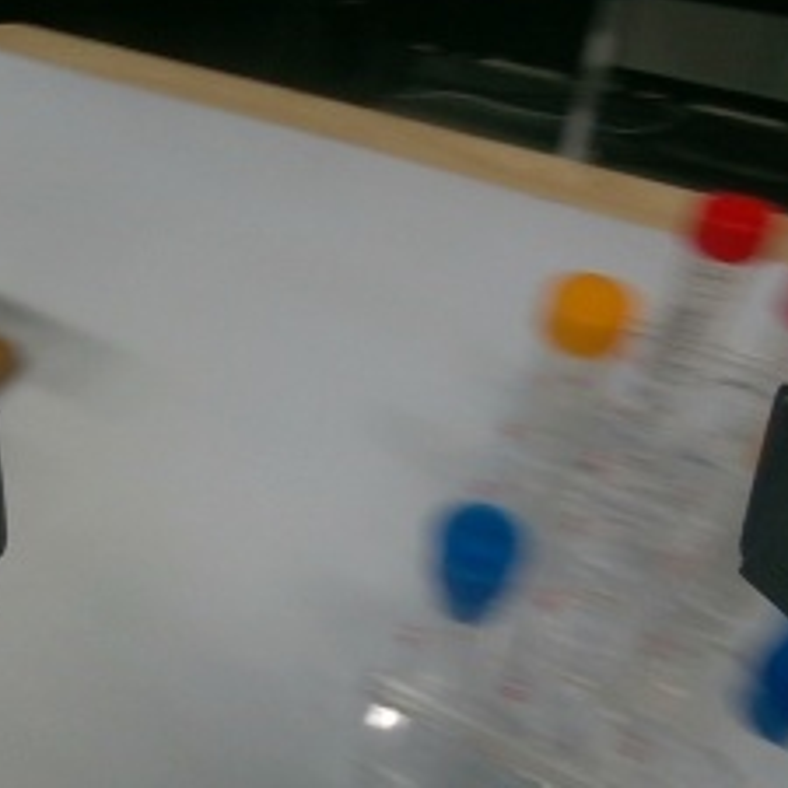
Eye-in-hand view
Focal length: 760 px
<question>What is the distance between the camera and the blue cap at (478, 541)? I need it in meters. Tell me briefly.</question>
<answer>The range from the camera to the blue cap at (478, 541) is 0.131 meters.</answer>
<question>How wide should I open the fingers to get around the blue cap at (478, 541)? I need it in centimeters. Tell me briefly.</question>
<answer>The physical width of the blue cap at (478, 541) comes out to 1.3 centimeters.</answer>
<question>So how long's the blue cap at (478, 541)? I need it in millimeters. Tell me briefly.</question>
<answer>Judging from the image, the blue cap at (478, 541) is about 21 millimeters long.</answer>
